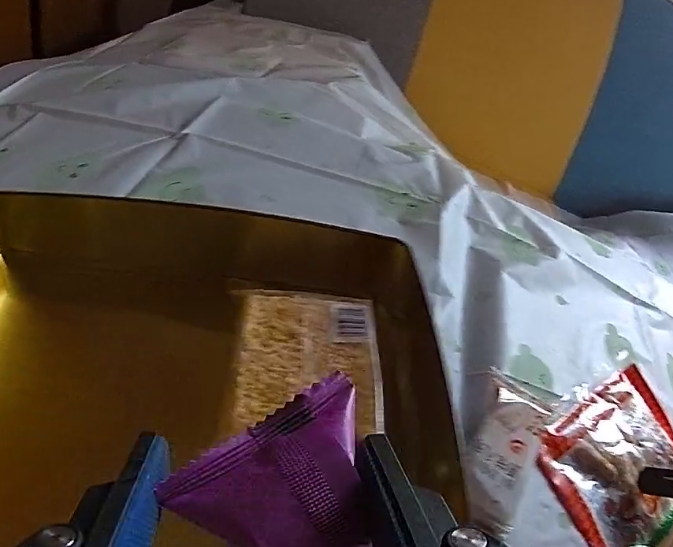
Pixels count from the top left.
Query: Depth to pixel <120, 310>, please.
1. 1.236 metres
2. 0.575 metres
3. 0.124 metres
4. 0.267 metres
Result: 4. 0.267 metres
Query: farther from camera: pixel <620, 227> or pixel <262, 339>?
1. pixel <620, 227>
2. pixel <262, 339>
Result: 1. pixel <620, 227>
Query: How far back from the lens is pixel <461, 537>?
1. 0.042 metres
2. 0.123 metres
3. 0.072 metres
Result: 3. 0.072 metres
